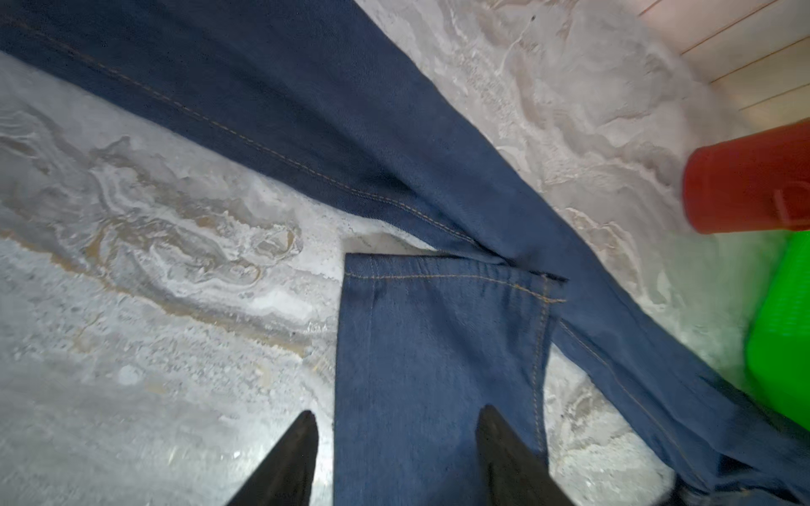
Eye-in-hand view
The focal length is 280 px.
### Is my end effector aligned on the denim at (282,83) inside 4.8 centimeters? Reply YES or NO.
NO

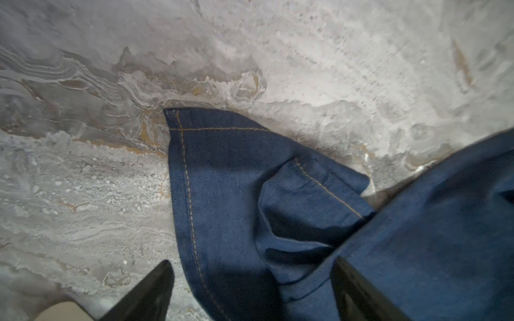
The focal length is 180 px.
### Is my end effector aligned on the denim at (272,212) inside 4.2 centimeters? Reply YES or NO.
YES

